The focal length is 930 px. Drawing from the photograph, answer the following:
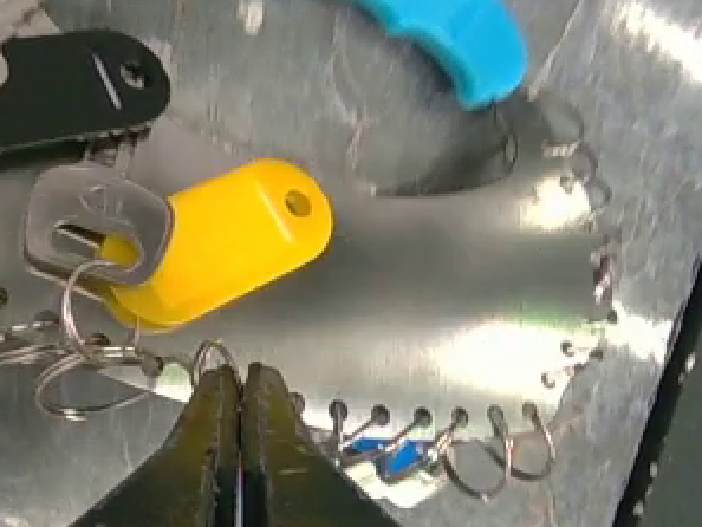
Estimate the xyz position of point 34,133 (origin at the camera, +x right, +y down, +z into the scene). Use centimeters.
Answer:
(-5.3, -2.2, 15.1)

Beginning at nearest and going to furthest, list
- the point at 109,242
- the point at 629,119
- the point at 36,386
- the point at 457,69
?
1. the point at 109,242
2. the point at 36,386
3. the point at 457,69
4. the point at 629,119

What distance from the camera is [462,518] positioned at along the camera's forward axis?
0.240 metres

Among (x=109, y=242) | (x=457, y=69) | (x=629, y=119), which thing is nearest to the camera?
(x=109, y=242)

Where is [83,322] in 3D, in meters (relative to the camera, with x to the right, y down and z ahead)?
(-0.048, 0.011, 0.162)

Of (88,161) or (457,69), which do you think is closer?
(88,161)

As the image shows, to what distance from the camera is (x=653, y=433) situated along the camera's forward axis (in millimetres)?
269

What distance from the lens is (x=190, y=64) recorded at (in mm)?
201

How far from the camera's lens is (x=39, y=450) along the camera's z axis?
18.9cm

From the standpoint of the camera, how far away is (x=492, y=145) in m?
0.238

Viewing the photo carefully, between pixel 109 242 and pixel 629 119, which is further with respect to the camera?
pixel 629 119

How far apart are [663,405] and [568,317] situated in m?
0.059

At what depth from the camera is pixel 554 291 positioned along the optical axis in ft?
0.755

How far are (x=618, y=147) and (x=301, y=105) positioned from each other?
0.094 metres

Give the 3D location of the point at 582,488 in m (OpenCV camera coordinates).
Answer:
(0.062, 0.061, 0.258)

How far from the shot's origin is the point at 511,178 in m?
0.232

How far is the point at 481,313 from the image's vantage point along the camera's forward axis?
22.0 centimetres

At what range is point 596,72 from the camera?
0.833 feet

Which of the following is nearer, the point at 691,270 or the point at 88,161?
the point at 88,161

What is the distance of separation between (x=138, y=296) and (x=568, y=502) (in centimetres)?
14.9

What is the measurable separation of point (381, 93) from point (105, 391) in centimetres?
9.5

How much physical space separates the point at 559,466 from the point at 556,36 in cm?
11.3

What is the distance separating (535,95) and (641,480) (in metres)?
0.112
